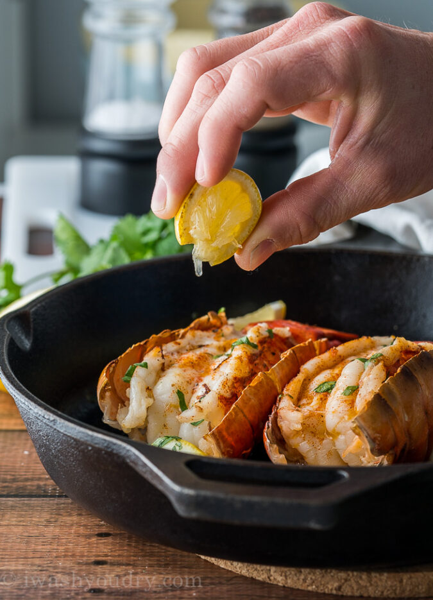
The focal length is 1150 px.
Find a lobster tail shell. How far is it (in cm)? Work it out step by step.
Pixel: (135, 355)
Edges: (98, 398), (211, 311)
Apparent size = √((211 − 98)² + (398 − 311)²) = 143 px
Physical size ≈ 6.3 cm
Depth = focal length × physical size / apparent size = 1150 × 6.3 / 143 = 50.7 cm
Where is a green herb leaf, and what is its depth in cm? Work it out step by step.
Pixel: (70, 244)
Edges: (58, 215), (79, 269)
Apparent size = √((79 − 58)² + (269 − 215)²) = 58 px
Physical size ≈ 3.6 cm
Depth = focal length × physical size / apparent size = 1150 × 3.6 / 58 = 71.4 cm
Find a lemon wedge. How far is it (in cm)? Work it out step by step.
Pixel: (218, 217)
Edges: (192, 257), (250, 178)
Apparent size = √((250 − 192)² + (257 − 178)²) = 98 px
Physical size ≈ 4.2 cm
Depth = focal length × physical size / apparent size = 1150 × 4.2 / 98 = 49.3 cm
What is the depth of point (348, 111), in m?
0.467
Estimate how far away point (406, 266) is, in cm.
60.3
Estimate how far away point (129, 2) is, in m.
0.972
